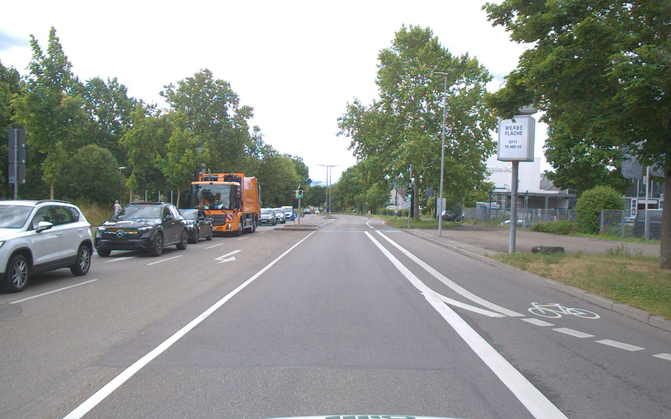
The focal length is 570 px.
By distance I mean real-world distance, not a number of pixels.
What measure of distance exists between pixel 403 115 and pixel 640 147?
38078mm

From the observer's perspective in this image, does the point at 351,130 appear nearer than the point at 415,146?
No

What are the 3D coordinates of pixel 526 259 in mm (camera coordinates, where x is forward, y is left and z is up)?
(14980, -5069, -1251)

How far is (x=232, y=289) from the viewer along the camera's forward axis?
10343 mm

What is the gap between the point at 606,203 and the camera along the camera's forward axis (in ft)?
113

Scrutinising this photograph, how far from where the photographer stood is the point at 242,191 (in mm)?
31669

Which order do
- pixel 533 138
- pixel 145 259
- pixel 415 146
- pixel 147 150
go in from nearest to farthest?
pixel 145 259, pixel 533 138, pixel 147 150, pixel 415 146

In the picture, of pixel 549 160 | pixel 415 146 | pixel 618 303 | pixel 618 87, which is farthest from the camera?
pixel 415 146

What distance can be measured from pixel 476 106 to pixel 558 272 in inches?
1619

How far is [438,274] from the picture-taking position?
42.9 ft

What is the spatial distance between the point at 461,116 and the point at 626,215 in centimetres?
1842

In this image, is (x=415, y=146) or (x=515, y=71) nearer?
(x=515, y=71)

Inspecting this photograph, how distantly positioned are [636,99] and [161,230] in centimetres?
1392

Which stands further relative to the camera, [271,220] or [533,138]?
[271,220]

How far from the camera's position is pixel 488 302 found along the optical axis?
30.2 feet

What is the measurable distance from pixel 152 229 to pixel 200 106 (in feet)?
162

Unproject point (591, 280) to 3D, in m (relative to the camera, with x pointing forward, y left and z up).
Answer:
(10.69, -4.84, -1.28)

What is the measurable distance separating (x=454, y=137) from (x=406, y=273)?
3893cm

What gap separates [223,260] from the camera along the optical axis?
1628cm

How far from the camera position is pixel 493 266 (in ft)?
49.3

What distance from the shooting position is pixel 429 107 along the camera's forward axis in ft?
157

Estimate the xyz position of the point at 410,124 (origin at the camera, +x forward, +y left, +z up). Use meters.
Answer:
(48.94, -6.45, 7.00)

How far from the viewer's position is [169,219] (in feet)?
62.5
